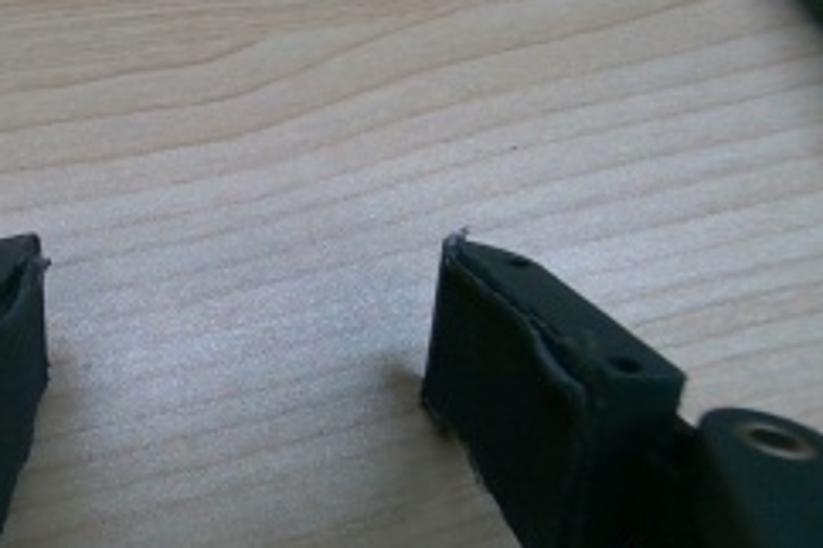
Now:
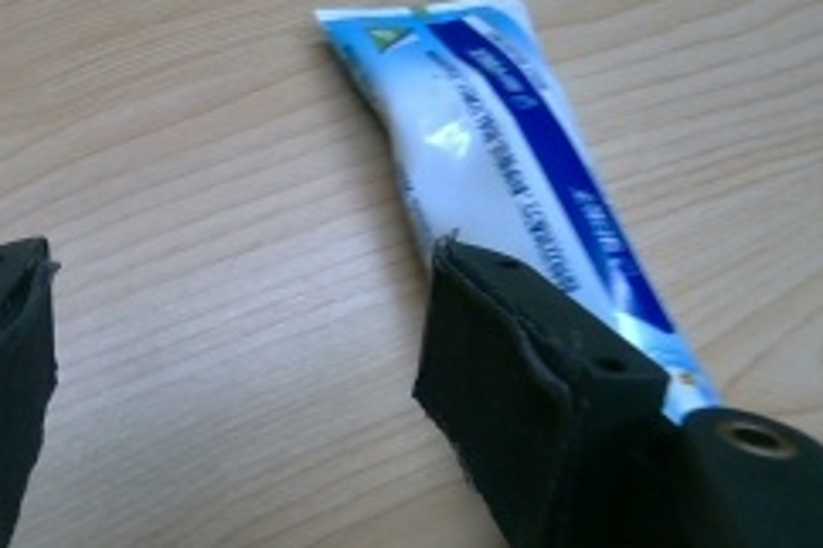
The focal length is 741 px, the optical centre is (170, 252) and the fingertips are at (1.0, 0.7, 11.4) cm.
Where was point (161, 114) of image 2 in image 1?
[548, 22]
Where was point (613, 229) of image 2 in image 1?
out of view
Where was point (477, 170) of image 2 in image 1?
out of view
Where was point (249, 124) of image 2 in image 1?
[674, 48]
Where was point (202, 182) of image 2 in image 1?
[616, 115]
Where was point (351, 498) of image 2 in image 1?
out of view
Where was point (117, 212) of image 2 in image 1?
[501, 141]
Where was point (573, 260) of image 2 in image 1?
out of view
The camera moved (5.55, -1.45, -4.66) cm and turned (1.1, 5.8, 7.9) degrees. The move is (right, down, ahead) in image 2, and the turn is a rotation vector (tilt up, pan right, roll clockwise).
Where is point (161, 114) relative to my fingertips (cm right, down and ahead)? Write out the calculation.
Same point in image 1: (548, 22)
Lens distortion: small
Corrected for the turn = (548, 22) rotated by (-1.1, -5.8, -7.9) degrees = (424, 5)
Shift in x = 424 − 161 = 263 px
Pixels from centre = 424 − 170 = 254 px
Depth = (focal length × move right − pixels from centre × move ahead) ÷ shift = (741 × 5.55 − 254 × (-4.66)) ÷ 263 = (4112.55 − (-1183.64)) ÷ 263 = 5296.19 ÷ 263 = 20.1 cm
Right of the camera = (x − centre x) × depth ÷ focal length = (161 − 170) × 20.1 ÷ 741 = -0.2 cm
Down from the camera = (y − centre y) × depth ÷ focal length = (114 − 252) × 20.1 ÷ 741 = -3.7 cm
Offset = (right, down, depth) − fingertips = (-0.2, -3.7, 20.1) − (1.0, 0.7, 11.4) = (-1.2, -4.4, 8.7) cm
Between the fingers? no
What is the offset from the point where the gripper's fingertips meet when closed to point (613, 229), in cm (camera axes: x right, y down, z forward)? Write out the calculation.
Same point in image 1: out of view, so can't triangulate
Estimated depth ≈ 14.3 cm
Right of the camera = (x − centre x) × depth ÷ focal length = (613 − 170) × 14.3 ÷ 741 = 8.5 cm
Down from the camera = (y − centre y) × depth ÷ focal length = (229 − 252) × 14.3 ÷ 741 = -0.4 cm
Offset = (right, down, depth) − fingertips = (8.5, -0.4, 14.3) − (1.0, 0.7, 11.4) = (7.5, -1.1, 2.9) cm
Between the fingers? no
